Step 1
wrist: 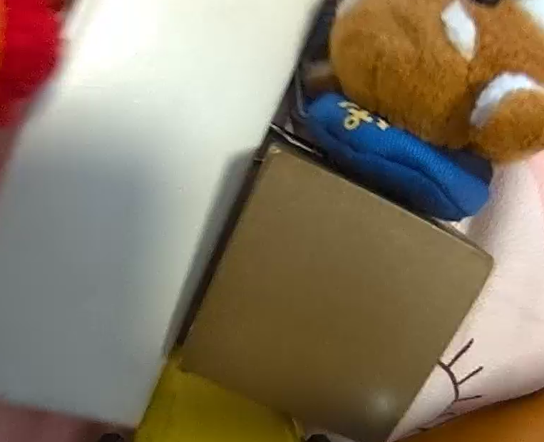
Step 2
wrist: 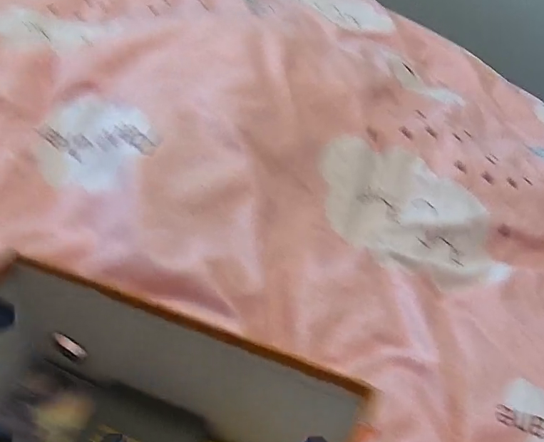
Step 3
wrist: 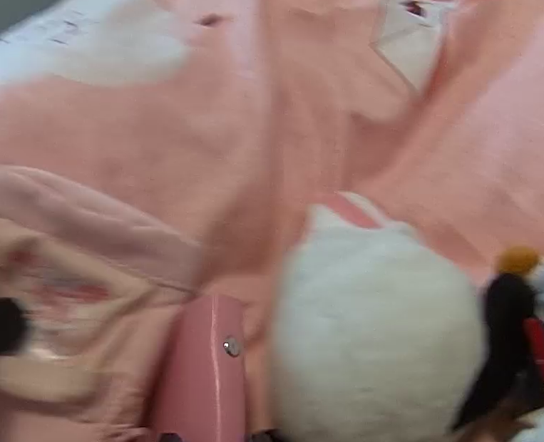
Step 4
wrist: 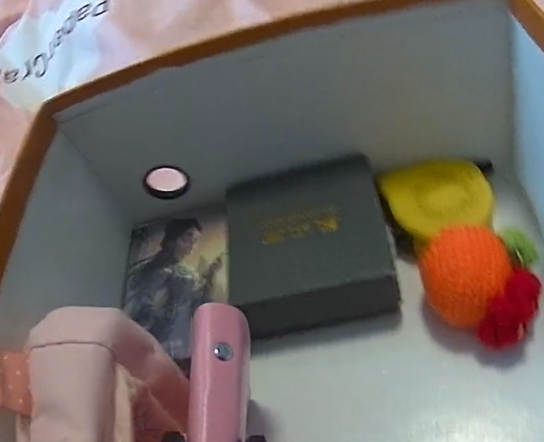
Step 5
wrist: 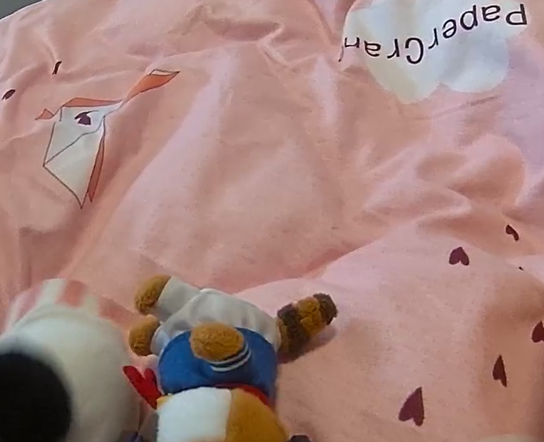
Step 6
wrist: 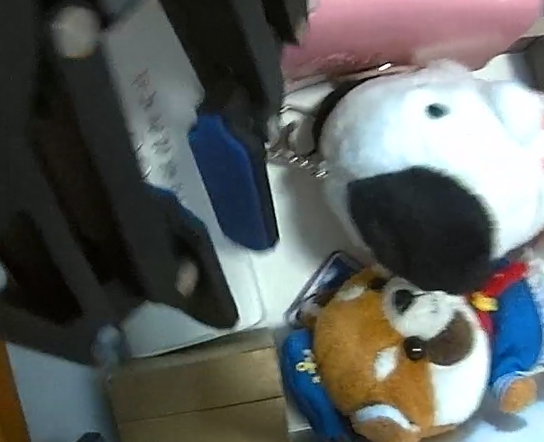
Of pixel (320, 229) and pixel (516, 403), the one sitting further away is pixel (320, 229).
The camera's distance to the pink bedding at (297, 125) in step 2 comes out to 536 mm.
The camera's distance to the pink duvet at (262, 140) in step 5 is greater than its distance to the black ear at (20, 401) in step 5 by 189 mm.
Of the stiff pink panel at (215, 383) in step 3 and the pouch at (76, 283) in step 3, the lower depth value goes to the stiff pink panel.
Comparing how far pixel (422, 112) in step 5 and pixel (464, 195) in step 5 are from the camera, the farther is pixel (422, 112) in step 5.
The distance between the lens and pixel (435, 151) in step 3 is 261 mm.
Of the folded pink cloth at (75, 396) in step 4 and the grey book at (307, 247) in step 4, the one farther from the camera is the grey book.
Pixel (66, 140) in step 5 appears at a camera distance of 345 mm.
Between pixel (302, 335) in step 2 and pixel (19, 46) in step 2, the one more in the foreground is pixel (302, 335) in step 2.
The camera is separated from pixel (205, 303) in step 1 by 112 mm.
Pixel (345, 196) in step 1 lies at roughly 109 mm from the camera.
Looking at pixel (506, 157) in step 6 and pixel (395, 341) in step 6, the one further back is pixel (395, 341) in step 6.
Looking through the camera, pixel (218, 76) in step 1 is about 110 mm away.
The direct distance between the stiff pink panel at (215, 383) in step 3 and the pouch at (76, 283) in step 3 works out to 71 mm.
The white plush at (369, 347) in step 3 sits 155 mm from the camera.
